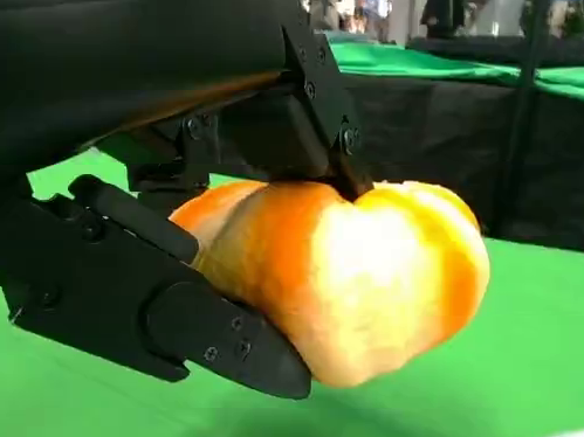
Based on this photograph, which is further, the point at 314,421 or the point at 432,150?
the point at 432,150

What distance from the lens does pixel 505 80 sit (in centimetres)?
66.8

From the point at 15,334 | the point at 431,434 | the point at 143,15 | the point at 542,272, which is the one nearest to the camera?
the point at 143,15

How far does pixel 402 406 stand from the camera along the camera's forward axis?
0.225m

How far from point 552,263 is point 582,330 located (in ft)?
0.307

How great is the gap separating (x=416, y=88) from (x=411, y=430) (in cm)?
61.7

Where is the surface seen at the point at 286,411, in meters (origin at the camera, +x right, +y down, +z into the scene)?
(-0.003, 0.092, 0.221)

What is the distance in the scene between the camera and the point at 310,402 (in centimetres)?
22.6

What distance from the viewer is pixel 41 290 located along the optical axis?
0.078 metres

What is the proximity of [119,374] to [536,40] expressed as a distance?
25.52 inches

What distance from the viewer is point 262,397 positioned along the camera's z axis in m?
0.229

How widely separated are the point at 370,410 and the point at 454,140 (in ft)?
1.950

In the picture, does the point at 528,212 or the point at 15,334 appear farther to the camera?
the point at 528,212

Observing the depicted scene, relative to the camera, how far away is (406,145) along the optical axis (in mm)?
769

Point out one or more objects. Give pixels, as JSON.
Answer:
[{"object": "bread", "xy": [358, 274]}]

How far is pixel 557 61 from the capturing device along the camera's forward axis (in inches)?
29.32

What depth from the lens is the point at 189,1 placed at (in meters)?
0.070

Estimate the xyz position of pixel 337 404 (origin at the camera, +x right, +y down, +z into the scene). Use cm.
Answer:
(2.2, 9.0, 22.5)
